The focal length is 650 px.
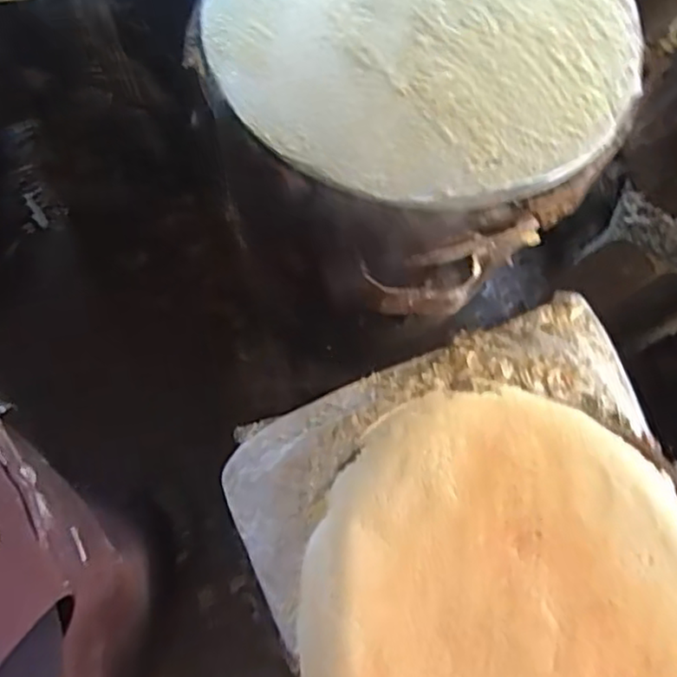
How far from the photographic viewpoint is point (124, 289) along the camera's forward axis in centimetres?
137.6

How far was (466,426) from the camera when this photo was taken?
0.619 metres

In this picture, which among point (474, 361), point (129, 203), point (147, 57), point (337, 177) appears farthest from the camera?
point (129, 203)

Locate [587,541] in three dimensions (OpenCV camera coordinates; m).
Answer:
(0.211, 0.164, 0.625)

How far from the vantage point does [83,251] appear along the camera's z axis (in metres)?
1.386

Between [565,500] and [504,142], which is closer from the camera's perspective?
[504,142]

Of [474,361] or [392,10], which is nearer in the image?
[392,10]

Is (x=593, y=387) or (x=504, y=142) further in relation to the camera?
(x=593, y=387)

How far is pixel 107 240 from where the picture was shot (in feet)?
4.517

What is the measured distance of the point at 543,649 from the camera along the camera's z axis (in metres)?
0.597

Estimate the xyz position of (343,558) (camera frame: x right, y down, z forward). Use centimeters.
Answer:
(0.1, 17.3, 58.7)

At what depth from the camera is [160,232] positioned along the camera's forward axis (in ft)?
4.435

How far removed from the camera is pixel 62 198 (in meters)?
1.345

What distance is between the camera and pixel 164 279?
4.470 ft

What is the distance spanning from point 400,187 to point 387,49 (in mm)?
124

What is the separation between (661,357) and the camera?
1.297m

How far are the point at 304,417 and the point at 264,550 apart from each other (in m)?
0.124

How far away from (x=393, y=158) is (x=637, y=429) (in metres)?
0.395

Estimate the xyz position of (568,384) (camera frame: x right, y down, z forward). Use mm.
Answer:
(228, 36, 694)

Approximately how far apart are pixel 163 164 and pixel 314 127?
798 millimetres

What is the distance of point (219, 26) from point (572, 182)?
324 millimetres

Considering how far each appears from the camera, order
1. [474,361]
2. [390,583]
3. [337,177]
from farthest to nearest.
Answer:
[474,361] → [390,583] → [337,177]

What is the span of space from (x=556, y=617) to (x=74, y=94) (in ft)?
3.420
